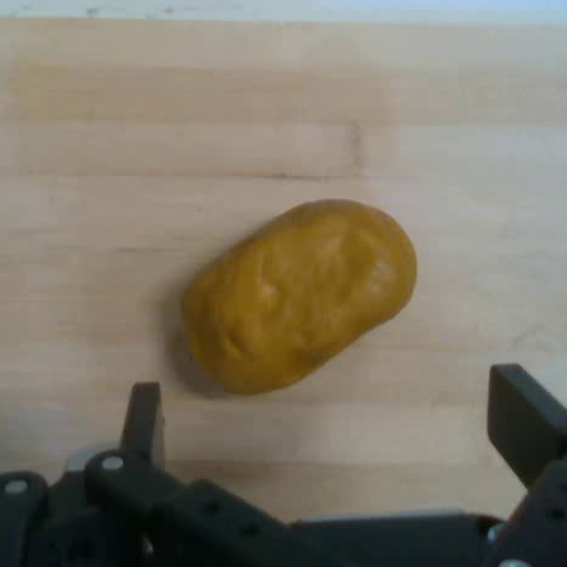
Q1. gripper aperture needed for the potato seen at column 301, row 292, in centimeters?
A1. 5.5 centimeters.

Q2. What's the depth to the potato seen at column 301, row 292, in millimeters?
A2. 258 millimeters.

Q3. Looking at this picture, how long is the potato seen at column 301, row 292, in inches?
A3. 3.5 inches.

